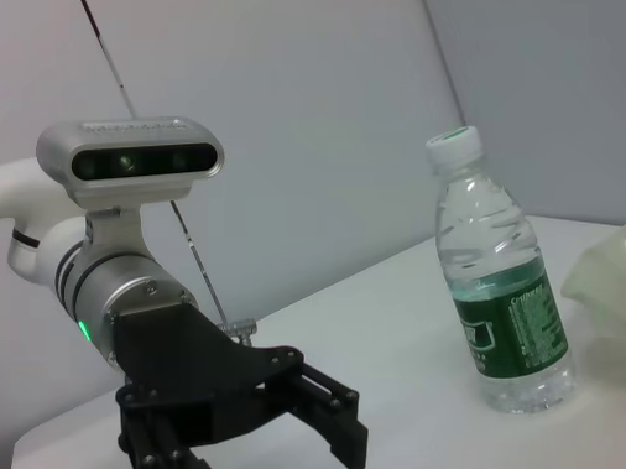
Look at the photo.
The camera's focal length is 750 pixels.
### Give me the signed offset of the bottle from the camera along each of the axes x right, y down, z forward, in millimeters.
(90, -8, 440)

